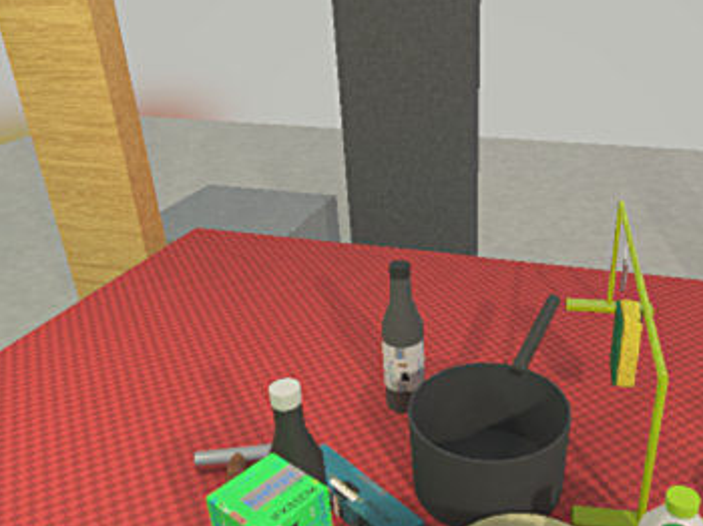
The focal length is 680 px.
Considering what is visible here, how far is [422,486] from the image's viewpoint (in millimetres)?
807

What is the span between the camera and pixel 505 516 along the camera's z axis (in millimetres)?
738

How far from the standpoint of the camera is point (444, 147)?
6.150ft

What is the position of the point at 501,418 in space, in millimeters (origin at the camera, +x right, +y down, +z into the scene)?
(210, 219, 926)

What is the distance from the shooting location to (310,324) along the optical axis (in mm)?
1266

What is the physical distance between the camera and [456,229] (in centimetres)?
196.3

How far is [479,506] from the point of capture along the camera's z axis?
2.476ft

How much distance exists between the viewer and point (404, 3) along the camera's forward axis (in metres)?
1.76

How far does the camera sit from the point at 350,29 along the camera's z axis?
1.84 metres

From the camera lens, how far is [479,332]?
1.19m
